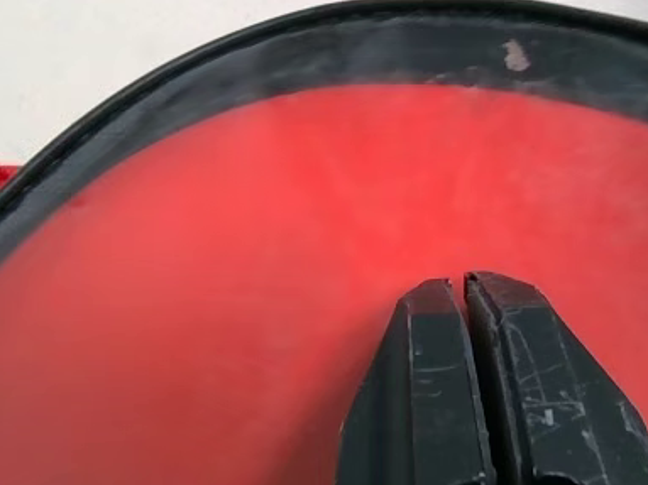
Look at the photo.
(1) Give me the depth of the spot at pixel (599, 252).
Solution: 11.0 centimeters.
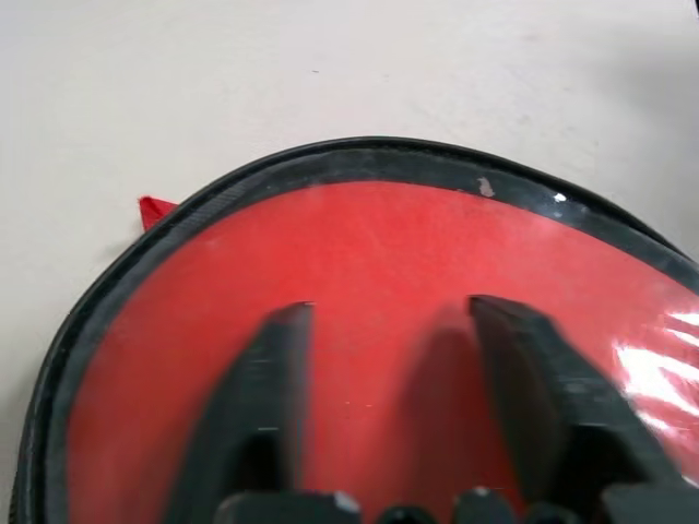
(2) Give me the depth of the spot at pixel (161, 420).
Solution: 9.1 centimeters.
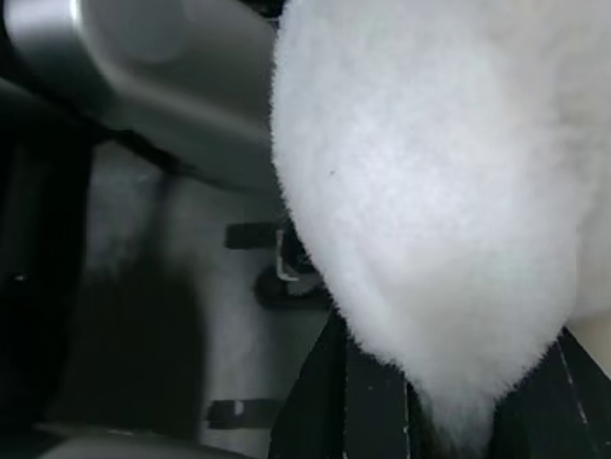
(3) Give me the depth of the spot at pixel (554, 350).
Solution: 7.0 centimeters.
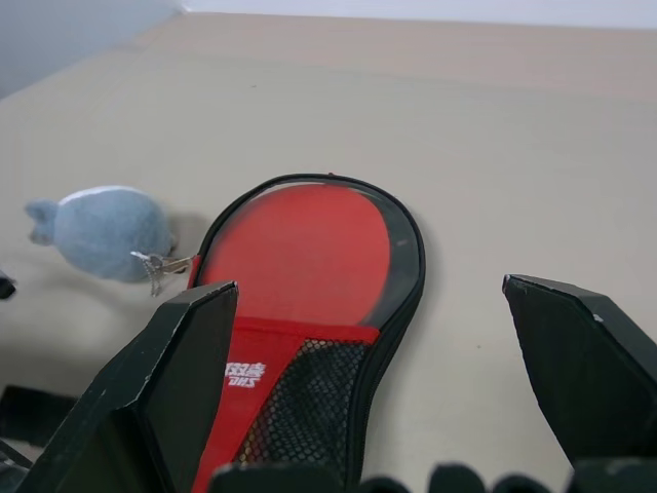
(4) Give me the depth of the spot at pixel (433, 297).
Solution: 28.2 centimeters.
